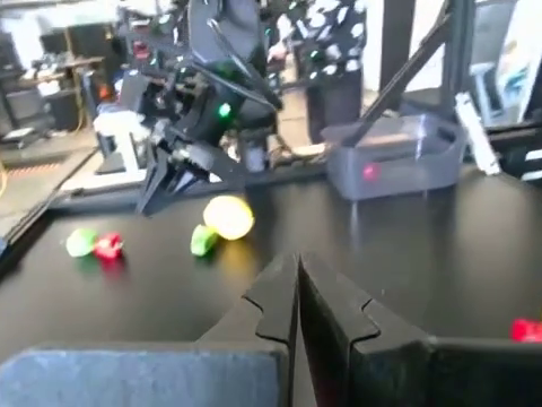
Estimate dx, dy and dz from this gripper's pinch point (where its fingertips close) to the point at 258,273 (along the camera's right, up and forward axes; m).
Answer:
(-0.023, -0.057, 0.296)

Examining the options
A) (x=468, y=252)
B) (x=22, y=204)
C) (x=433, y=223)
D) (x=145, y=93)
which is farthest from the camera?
(x=22, y=204)

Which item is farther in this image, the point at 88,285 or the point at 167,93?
the point at 88,285

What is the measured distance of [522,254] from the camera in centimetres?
38.6

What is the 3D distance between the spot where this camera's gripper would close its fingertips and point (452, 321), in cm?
26.3

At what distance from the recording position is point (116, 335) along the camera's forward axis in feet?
1.11

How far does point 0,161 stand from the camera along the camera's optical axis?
4.06m

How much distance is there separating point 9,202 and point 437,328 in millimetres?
3592

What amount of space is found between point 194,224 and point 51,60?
15.306 feet

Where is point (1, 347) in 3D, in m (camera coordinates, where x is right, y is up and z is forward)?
(-0.257, -0.137, 0.340)

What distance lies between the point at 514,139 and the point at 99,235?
732 millimetres

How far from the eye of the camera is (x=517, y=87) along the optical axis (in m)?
2.24

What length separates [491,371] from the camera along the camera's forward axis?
3.5 centimetres

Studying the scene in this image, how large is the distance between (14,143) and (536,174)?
17.519 ft

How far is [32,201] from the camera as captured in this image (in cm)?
299.1

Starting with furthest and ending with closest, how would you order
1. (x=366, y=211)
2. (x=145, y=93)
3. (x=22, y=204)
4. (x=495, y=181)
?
(x=22, y=204) > (x=495, y=181) > (x=366, y=211) > (x=145, y=93)

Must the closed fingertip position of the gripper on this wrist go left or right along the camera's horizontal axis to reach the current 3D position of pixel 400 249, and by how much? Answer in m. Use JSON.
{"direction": "right", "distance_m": 0.139}

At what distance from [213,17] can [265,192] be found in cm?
33.7

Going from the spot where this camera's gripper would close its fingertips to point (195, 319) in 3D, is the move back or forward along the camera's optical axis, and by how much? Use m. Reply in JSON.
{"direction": "forward", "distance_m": 0.239}

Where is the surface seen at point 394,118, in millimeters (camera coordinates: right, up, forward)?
(215, 148, 639)

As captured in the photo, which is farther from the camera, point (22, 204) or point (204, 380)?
point (22, 204)

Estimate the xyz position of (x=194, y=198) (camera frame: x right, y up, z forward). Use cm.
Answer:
(-12.9, 0.9, 61.7)

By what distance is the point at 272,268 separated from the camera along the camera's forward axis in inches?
3.59

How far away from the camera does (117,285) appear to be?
41.1cm

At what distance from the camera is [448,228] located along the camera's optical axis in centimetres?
44.8

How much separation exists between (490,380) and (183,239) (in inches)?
18.93
